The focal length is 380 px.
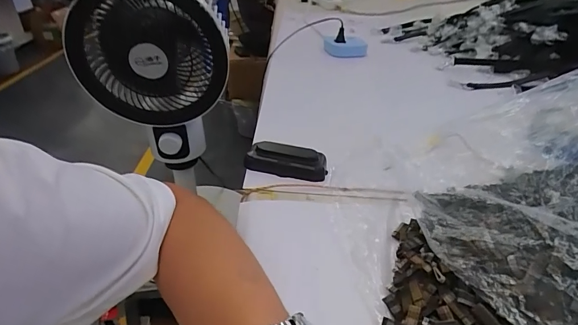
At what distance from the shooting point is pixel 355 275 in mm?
362

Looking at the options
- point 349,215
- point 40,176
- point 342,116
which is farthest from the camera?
point 342,116

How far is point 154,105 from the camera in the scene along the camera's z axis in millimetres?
577

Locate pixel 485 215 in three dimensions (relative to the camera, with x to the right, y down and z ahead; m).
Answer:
(0.182, 0.049, 0.355)

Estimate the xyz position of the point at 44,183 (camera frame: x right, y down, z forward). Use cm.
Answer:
(-15.3, 1.3, 24.0)

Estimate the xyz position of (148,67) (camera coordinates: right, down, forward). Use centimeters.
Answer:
(-19.7, -13.3, 53.7)

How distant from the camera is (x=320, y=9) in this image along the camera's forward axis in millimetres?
1374

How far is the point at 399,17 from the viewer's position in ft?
4.245

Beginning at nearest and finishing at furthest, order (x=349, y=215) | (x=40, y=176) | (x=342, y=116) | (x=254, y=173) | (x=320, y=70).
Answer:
(x=40, y=176)
(x=349, y=215)
(x=254, y=173)
(x=320, y=70)
(x=342, y=116)

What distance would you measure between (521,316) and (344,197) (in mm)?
234

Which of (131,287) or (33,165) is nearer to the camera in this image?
(33,165)

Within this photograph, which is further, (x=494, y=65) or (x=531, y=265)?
(x=494, y=65)

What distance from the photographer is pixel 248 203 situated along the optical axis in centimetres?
45.5

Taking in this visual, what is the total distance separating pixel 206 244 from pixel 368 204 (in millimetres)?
217

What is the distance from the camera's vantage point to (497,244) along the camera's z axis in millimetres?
323

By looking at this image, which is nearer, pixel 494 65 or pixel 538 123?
pixel 538 123

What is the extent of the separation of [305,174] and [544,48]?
743 millimetres

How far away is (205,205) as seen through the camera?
363mm

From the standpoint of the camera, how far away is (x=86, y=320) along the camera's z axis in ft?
1.038

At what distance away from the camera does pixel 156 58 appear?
0.528m

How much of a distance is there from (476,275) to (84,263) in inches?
11.79

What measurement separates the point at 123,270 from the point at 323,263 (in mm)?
190

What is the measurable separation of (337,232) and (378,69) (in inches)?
30.72
